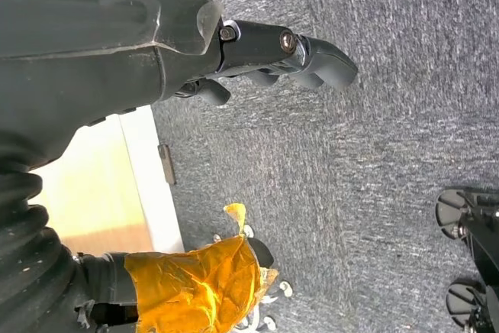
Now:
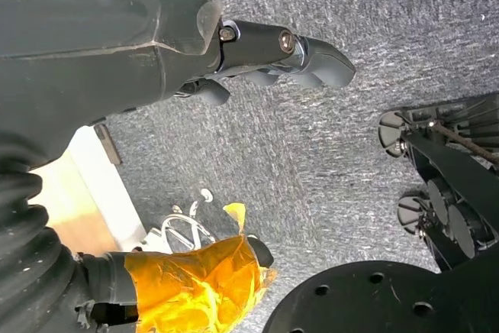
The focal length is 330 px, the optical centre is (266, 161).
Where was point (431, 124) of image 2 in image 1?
[498, 213]
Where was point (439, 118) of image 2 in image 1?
out of view
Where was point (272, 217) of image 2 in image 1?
[309, 269]
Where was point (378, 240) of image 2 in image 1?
[420, 322]
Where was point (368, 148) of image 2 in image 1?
[422, 222]
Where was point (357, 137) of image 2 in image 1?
[411, 208]
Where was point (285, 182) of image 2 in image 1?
[328, 238]
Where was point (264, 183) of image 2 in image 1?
[306, 233]
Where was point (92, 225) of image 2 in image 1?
[138, 236]
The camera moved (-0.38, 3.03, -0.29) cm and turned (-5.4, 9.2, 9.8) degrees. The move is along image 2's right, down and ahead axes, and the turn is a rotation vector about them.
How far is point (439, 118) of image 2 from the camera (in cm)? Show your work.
Match in image 1: out of view, so can't triangulate
Depth ~ 44.3 cm
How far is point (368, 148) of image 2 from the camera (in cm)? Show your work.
Match in image 1: (422, 222)
Lens distortion: small
Without the rotation = (422, 222) rotated by (5.4, -9.2, -9.8) degrees = (365, 167)
Shift in y = 167 - 148 = 19 px
Pixels from centre = 167 - 161 = 6 px
Depth = (focal length * move down - pixels from centre * move ahead) / shift = (330 * 3.03 - 6 * (-0.29)) / 19 = (999.9 - (-1.74)) / 19 = 1001.64 / 19 = 52.7 cm
